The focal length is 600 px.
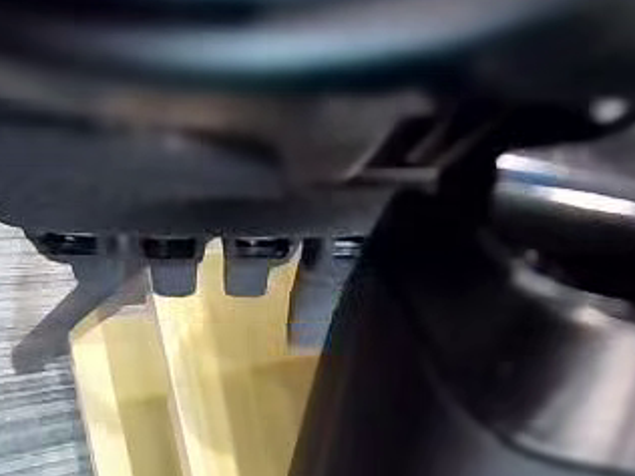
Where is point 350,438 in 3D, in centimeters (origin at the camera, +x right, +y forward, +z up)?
(0.3, 4.7, -1.6)

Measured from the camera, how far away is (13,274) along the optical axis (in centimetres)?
53.9

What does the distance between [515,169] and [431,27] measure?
0.012 metres

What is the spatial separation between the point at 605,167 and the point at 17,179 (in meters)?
0.051

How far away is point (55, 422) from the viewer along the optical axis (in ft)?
1.713

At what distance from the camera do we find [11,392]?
0.506 meters

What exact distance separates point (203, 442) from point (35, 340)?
0.236 metres

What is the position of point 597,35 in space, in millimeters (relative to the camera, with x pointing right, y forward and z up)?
(17, 44, 12)

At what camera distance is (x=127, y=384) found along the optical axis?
0.463 m

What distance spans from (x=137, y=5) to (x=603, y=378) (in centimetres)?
3.8

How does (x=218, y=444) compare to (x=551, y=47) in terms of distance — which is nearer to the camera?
(x=551, y=47)

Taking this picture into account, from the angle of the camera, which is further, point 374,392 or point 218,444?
point 218,444

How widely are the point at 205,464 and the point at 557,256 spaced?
0.297 metres

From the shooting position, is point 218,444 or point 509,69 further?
point 218,444

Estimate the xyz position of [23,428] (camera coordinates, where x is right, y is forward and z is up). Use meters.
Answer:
(-0.272, 0.502, -0.173)

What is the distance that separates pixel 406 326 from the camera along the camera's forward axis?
0.045 meters

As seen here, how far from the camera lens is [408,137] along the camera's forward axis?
0.050 metres

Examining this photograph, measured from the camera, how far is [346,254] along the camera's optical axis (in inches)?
3.60

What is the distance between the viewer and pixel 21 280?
543 mm

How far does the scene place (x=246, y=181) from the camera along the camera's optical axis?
5.6 centimetres
